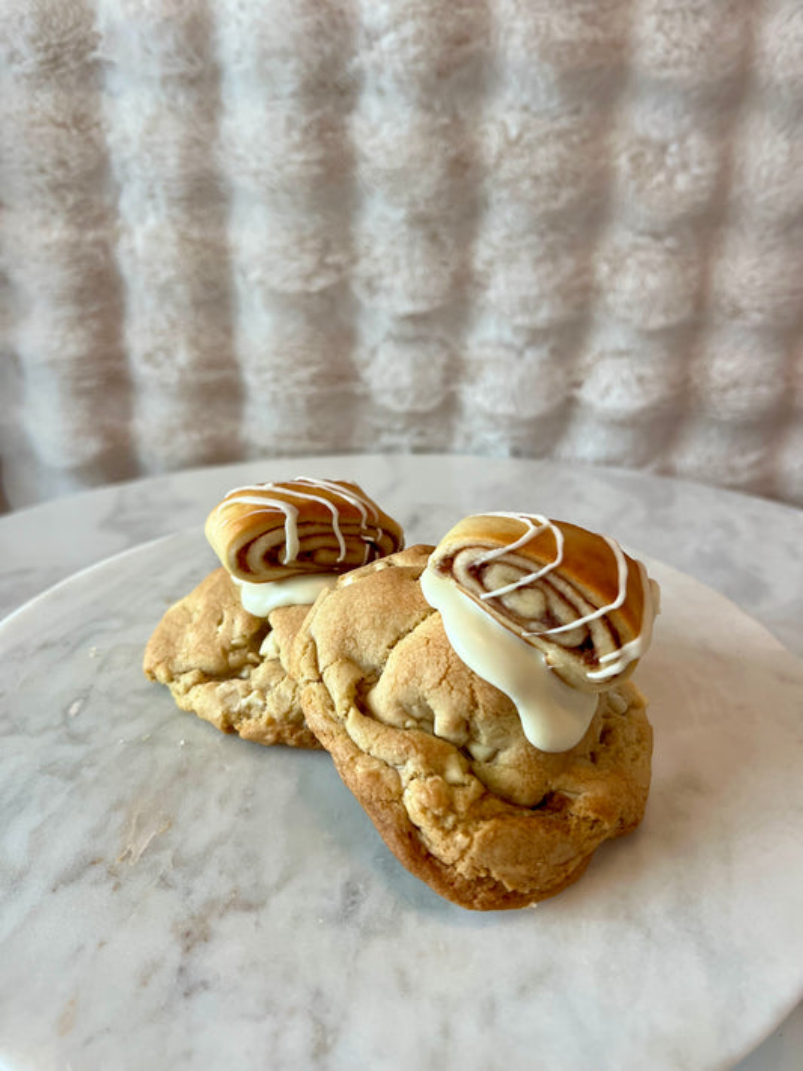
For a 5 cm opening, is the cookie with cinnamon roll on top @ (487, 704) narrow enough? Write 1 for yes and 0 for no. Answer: 0
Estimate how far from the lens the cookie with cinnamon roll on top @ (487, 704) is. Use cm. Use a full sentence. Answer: From the lens, the cookie with cinnamon roll on top @ (487, 704) is about 31.2 cm away.
